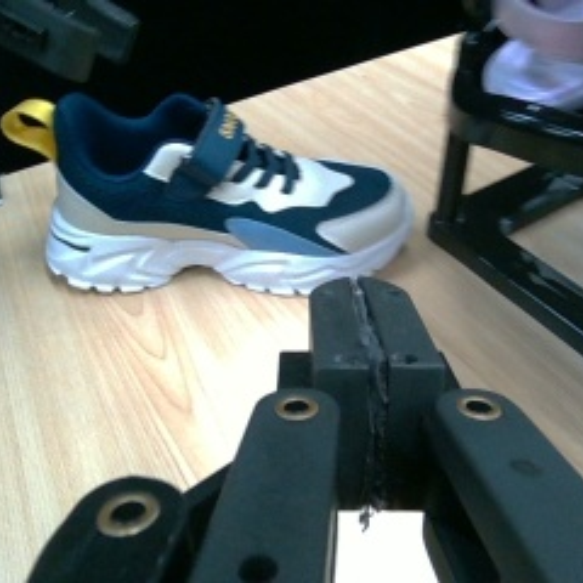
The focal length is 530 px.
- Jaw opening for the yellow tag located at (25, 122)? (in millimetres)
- 26 mm.
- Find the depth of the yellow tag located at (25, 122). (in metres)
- 0.293 m.
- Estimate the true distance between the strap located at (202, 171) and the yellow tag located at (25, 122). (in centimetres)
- 11.4 cm.
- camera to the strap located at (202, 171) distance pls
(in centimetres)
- 26.5 cm.
